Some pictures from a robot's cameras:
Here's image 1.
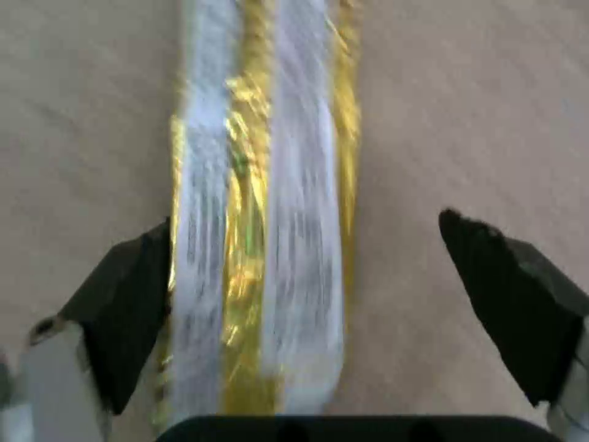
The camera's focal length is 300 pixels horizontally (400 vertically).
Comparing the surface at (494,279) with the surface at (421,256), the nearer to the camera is the surface at (494,279).
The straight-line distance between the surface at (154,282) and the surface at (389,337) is 0.11 m.
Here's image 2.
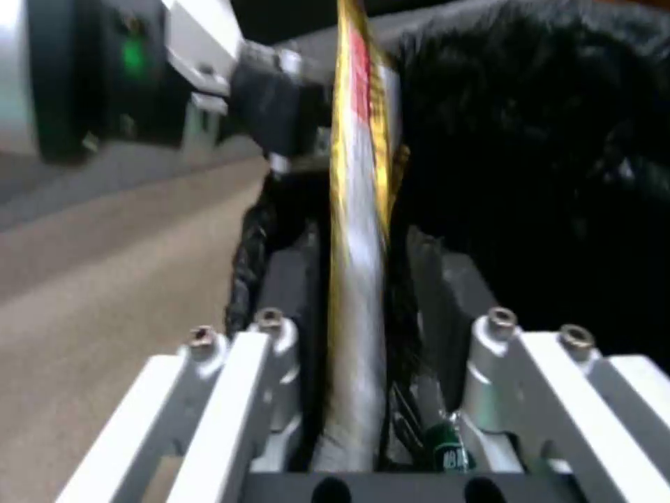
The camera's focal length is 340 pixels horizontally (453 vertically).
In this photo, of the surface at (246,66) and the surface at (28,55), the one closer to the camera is the surface at (28,55).
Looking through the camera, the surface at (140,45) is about 0.14 m away.
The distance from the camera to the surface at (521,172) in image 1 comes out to 0.17 m.
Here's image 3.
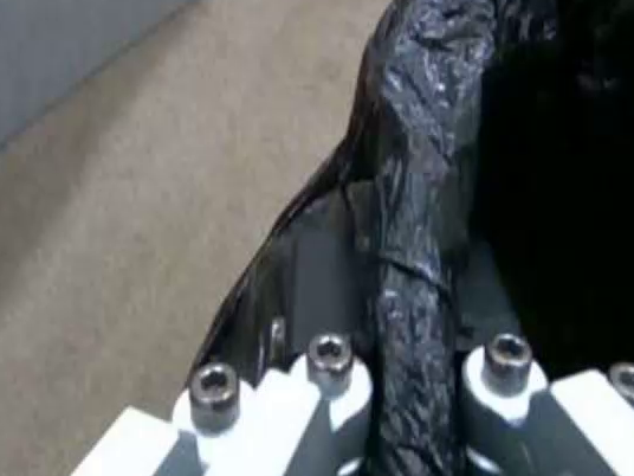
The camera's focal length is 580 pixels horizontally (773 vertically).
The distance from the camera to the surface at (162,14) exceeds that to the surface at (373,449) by 0.66 m.
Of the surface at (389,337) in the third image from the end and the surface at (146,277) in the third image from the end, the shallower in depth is the surface at (146,277) in the third image from the end.
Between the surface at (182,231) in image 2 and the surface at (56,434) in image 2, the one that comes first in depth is the surface at (56,434) in image 2.
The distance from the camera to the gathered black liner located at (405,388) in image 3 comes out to 0.09 m.
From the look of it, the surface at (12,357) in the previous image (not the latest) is 0.50 m from the camera.
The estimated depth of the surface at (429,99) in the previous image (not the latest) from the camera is 0.21 m.
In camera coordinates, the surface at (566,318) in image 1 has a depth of 0.07 m.
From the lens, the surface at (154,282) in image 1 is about 0.09 m away.
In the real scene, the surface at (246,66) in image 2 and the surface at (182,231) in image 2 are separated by 0.54 m, point to point.
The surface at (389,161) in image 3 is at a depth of 0.11 m.
